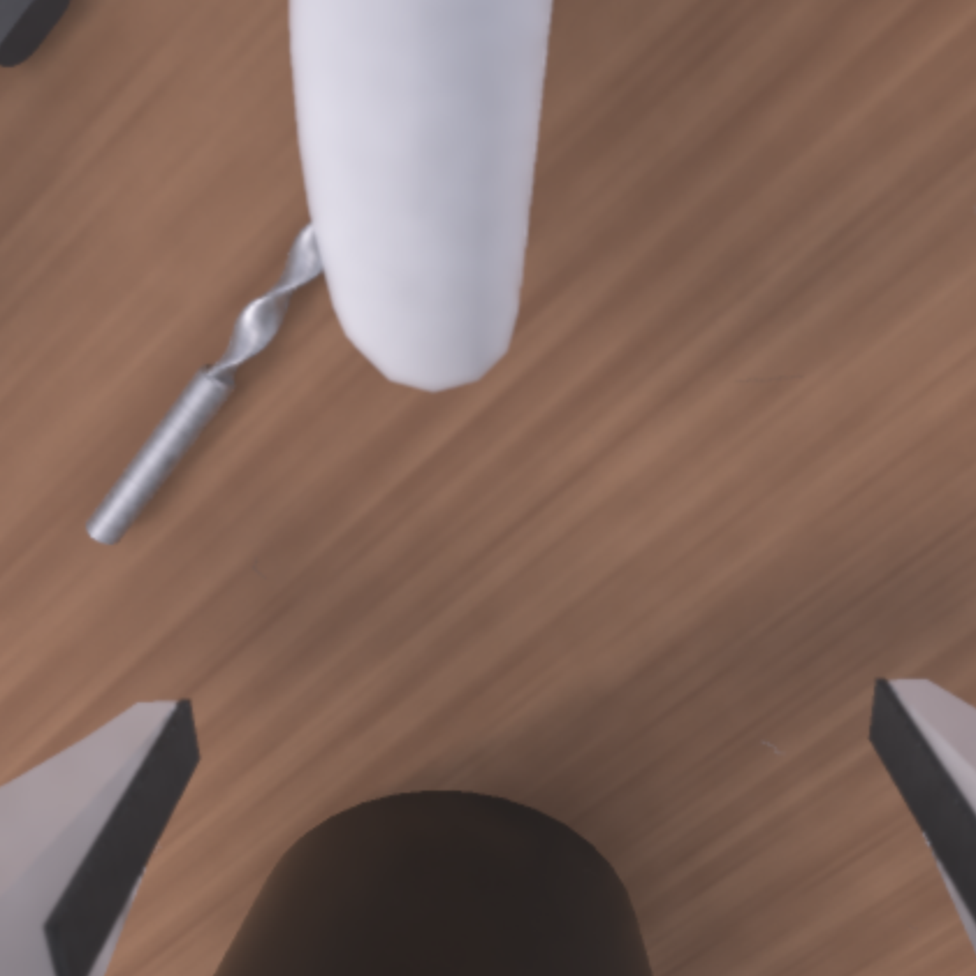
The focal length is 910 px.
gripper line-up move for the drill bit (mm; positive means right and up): -41, +27
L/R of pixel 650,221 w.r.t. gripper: right
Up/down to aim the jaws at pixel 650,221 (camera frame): up
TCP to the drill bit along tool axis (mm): 29
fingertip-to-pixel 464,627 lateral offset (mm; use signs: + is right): -10
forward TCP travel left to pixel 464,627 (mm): 33
